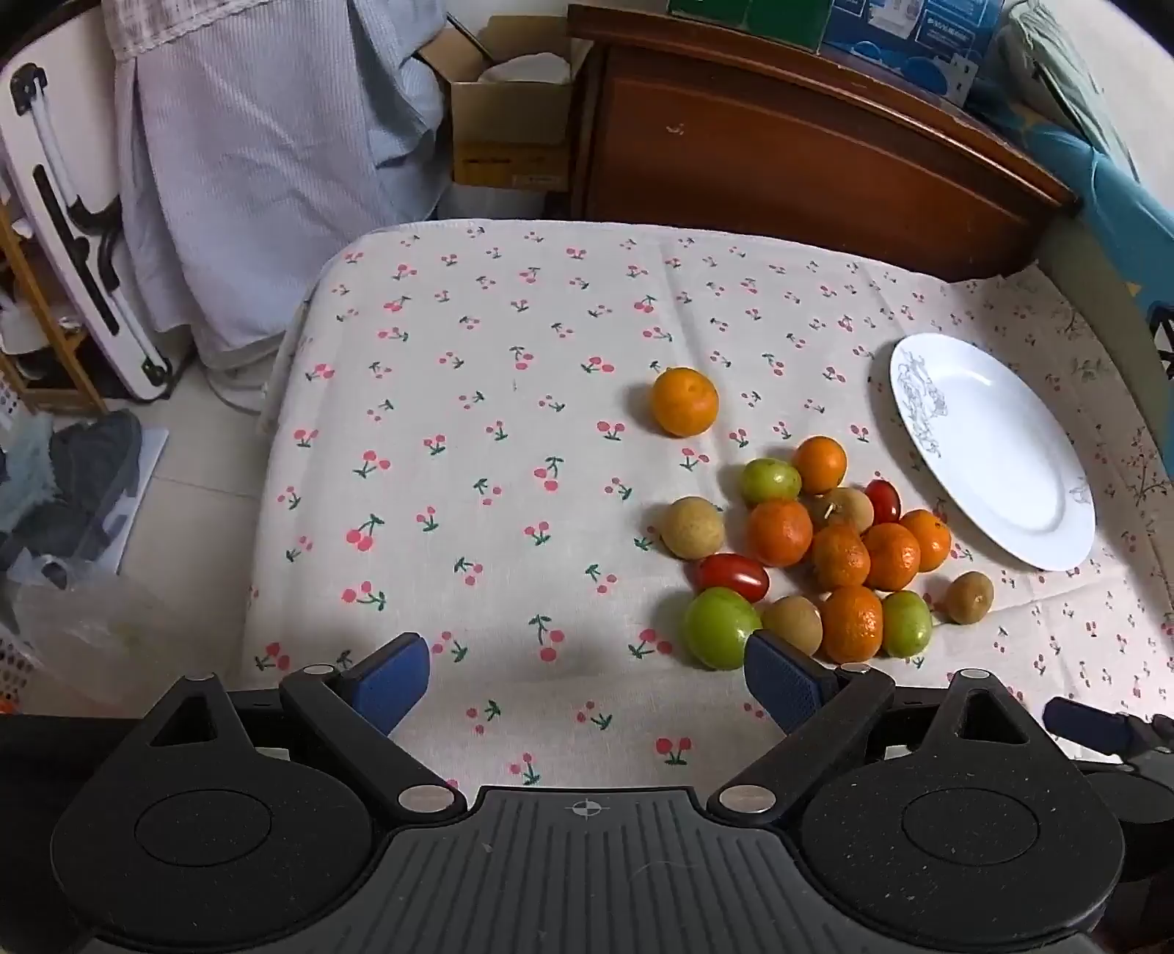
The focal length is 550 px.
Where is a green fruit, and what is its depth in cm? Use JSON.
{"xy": [719, 621], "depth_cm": 19.9}
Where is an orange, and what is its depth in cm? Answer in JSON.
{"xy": [682, 392], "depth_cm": 25.8}
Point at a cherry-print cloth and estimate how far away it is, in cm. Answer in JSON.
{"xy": [470, 472], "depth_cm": 25.0}
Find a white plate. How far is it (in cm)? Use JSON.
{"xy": [988, 439], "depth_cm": 31.5}
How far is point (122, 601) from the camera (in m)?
0.49
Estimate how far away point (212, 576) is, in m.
0.54
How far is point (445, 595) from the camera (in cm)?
21.6
